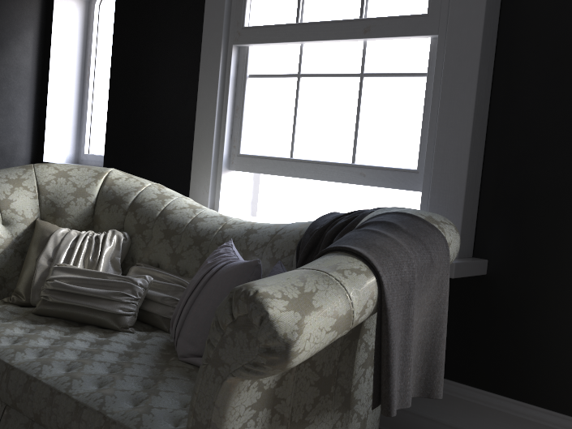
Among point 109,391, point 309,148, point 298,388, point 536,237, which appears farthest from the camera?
point 309,148

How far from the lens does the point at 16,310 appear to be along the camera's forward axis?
345cm

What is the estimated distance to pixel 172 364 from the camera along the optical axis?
108 inches

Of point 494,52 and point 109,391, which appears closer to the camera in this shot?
point 109,391

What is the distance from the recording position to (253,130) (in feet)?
13.6

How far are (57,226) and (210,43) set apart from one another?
1.38 metres

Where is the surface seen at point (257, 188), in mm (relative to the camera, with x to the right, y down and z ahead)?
(-180, -166, 4626)

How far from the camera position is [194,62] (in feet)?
14.9

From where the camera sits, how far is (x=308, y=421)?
213 centimetres

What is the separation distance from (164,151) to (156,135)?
0.44 ft

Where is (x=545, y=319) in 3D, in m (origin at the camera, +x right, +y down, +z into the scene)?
(1.10, 0.45, 3.00)

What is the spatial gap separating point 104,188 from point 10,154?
6.98 ft

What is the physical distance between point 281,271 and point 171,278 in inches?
29.3

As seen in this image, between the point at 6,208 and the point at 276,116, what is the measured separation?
4.89 feet

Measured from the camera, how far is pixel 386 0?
11.4ft

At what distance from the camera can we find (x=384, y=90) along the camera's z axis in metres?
3.54

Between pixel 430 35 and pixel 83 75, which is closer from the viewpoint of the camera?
pixel 430 35

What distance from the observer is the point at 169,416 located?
2250mm

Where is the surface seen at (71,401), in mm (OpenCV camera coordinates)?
(-707, 620, 2413)

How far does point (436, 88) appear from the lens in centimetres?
324

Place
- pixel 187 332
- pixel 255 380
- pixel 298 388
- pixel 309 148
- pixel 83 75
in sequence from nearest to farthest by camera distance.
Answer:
1. pixel 255 380
2. pixel 298 388
3. pixel 187 332
4. pixel 309 148
5. pixel 83 75

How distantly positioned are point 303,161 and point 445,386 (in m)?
1.37
